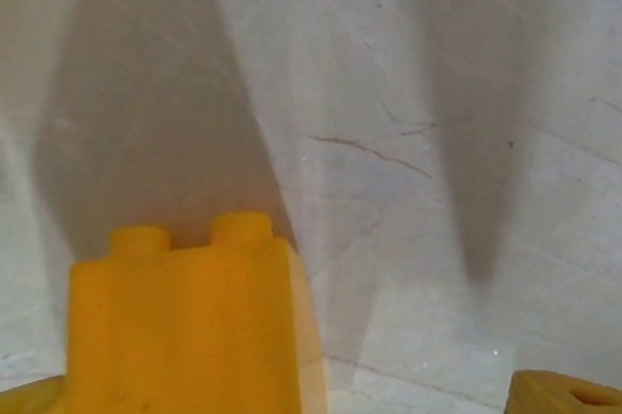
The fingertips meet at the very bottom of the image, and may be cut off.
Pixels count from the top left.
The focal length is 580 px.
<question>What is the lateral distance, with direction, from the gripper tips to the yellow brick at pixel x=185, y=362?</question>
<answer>1.5 cm left, more or less.</answer>
